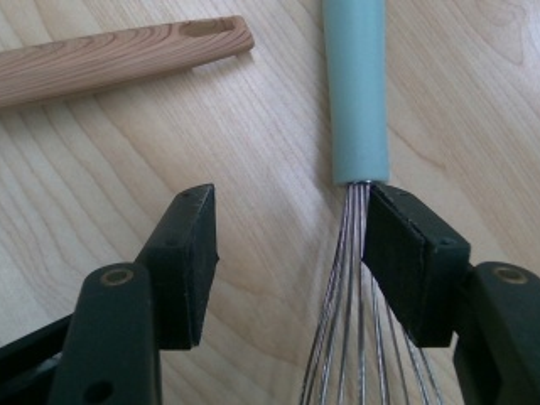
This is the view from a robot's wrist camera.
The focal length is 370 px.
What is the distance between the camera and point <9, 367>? About 60 mm.
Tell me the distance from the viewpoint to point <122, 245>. About 157 mm.
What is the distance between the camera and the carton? No carton visible.
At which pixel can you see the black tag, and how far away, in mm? Not visible.
